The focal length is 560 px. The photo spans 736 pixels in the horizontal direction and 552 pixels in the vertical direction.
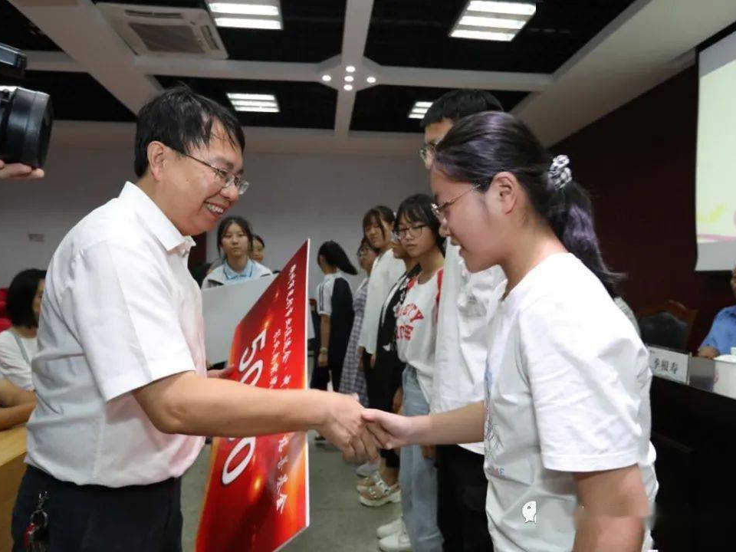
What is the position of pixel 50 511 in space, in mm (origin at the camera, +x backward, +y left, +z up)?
(-938, 540, -402)

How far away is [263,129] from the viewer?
7.13 meters

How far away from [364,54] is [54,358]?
4.27 m

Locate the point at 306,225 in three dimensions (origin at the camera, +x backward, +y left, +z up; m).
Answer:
(-8.40, 0.93, 0.77)

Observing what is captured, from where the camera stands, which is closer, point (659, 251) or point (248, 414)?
point (248, 414)

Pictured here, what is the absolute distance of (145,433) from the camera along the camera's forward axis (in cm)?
95

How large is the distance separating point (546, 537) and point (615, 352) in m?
0.29

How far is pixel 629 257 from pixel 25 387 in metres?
4.99

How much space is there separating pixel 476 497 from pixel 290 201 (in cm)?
737

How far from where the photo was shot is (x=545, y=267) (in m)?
0.77

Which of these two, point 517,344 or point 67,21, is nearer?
point 517,344

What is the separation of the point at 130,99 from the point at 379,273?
390 centimetres

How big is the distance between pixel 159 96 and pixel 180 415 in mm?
627

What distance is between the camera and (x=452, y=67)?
4934mm

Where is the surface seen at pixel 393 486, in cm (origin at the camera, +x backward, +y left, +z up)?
(-292, -13, -110)

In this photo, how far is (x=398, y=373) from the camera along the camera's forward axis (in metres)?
2.56

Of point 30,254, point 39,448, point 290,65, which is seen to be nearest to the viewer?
point 39,448

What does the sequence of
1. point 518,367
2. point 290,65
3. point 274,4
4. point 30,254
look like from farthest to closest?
point 30,254
point 290,65
point 274,4
point 518,367

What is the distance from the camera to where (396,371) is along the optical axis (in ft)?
8.43

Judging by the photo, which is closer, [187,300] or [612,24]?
[187,300]

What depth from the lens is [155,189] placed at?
1041 millimetres

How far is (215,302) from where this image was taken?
5.50ft

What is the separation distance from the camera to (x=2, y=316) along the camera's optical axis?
6.11 metres
